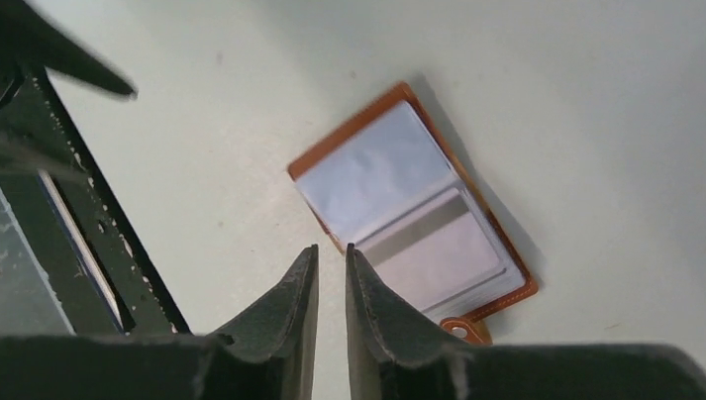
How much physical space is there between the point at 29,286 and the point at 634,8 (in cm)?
57.7

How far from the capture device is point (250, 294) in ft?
1.135

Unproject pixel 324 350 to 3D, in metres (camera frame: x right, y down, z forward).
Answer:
(-0.022, 0.116, 0.326)

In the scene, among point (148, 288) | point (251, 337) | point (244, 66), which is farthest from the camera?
point (148, 288)

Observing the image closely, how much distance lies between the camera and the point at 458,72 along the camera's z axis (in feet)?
0.905

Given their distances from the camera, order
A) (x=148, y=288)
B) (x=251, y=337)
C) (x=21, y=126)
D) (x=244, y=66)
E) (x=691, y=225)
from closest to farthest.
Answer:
(x=251, y=337)
(x=691, y=225)
(x=244, y=66)
(x=148, y=288)
(x=21, y=126)

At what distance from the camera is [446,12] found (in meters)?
0.276

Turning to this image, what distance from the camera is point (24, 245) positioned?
1.439 ft

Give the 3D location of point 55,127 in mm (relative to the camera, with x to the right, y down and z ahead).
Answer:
(-296, -73, 411)

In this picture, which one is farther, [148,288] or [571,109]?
[148,288]

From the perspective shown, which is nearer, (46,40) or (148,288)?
(46,40)

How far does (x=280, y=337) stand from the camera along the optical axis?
2.94 inches

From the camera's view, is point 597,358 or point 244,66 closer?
point 597,358

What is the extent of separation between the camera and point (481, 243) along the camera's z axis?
259 millimetres

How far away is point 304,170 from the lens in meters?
0.299

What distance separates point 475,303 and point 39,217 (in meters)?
0.435

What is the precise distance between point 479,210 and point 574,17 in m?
0.123

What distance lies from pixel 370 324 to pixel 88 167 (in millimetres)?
415

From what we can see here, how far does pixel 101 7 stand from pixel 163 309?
28.1cm

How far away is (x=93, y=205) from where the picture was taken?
400mm

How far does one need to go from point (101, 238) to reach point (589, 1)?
43.4cm

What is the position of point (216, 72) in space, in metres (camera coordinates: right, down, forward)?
(-0.110, -0.102, 0.341)

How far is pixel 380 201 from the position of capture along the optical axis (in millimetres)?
285
